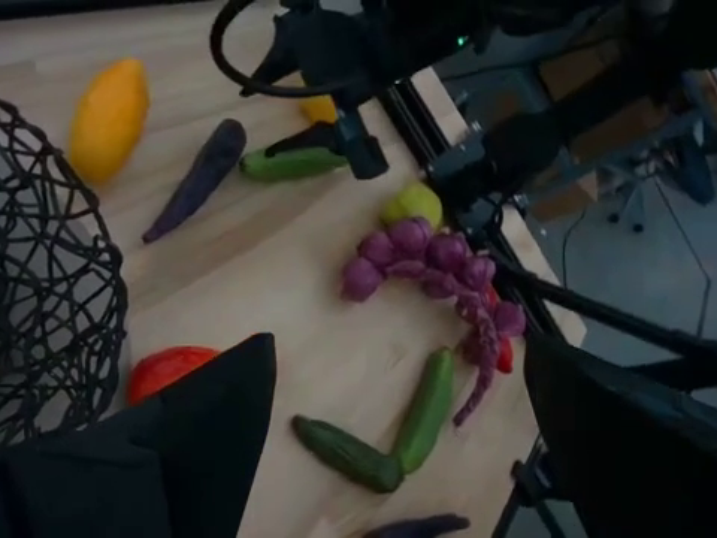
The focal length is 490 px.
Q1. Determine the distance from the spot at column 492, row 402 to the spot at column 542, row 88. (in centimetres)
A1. 196.8

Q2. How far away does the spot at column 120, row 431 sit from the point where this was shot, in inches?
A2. 2.4

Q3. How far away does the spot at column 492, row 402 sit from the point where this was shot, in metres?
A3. 0.675

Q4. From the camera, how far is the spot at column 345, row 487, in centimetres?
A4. 48.8

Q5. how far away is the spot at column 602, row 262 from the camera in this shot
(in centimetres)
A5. 320.8

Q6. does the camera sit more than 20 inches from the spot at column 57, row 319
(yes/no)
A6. no

